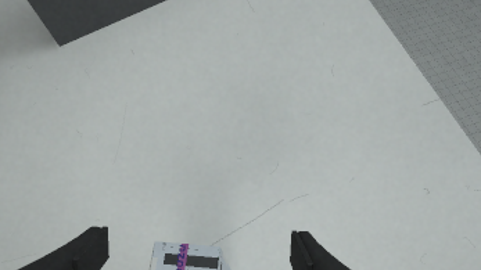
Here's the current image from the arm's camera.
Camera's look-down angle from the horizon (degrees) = 59
